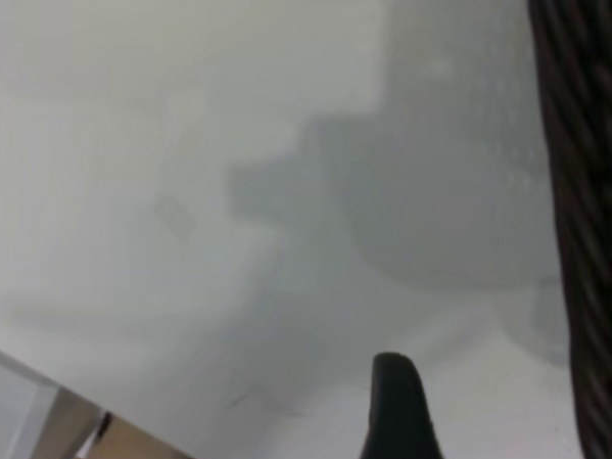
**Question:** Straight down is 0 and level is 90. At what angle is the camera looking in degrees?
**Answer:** 16 deg.

